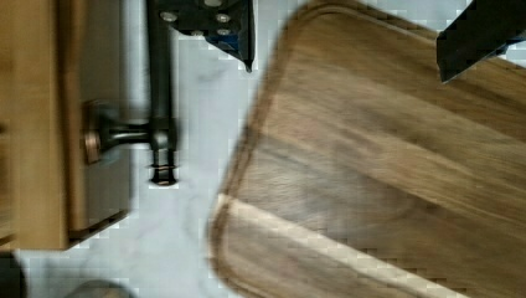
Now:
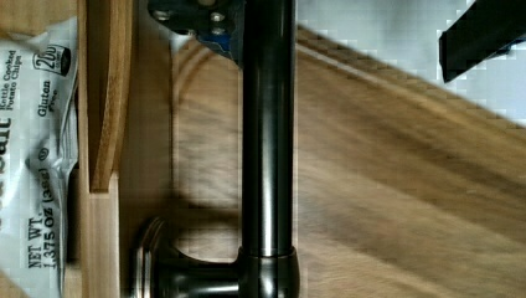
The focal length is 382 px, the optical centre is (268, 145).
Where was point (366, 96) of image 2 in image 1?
[407, 44]
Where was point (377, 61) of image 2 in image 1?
[414, 22]
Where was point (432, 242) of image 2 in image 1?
[451, 136]
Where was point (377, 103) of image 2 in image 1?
[414, 48]
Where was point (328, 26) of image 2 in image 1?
[382, 1]
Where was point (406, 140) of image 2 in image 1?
[433, 71]
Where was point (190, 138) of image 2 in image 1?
[298, 73]
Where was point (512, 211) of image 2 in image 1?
[506, 116]
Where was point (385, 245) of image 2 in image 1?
[420, 137]
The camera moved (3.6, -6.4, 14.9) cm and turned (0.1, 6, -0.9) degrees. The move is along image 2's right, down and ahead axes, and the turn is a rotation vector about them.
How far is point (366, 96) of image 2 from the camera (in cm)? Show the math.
Match in image 1: (407, 44)
Lens distortion: small
With the camera's turn undone = (407, 44) rotated by (-0.1, -6, 0.9) degrees = (365, 50)
Disparity in y = 50 - 96 = -46 px
Pixels from centre = 50 - 145 = -95 px
Depth = (focal length * move down - pixels from centre * move ahead) / disparity = (382 * (-6.4) - (-95) * 14.9) / (-46) = (-2444.8 - (-1415.5)) / (-46) = -1029.3 / (-46) = 22.4 cm
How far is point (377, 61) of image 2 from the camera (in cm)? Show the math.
Match in image 1: (414, 22)
Lens distortion: small
With the camera's turn undone = (414, 22) rotated by (-0.1, -6, 0.9) degrees = (372, 29)
Disparity in y = 29 - 61 = -32 px
Pixels from centre = 29 - 145 = -116 px
Depth = (focal length * move down - pixels from centre * move ahead) / disparity = (382 * (-6.4) - (-116) * 14.9) / (-32) = (-2444.8 - (-1728.4)) / (-32) = -716.4 / (-32) = 22.4 cm
